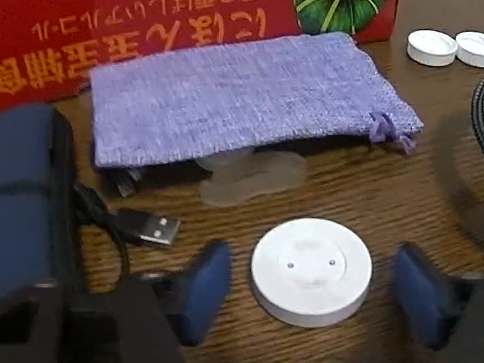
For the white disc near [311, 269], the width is 0.04 m.
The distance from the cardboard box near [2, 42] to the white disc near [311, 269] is 0.19 m.
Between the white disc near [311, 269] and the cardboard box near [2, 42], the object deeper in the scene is the cardboard box.
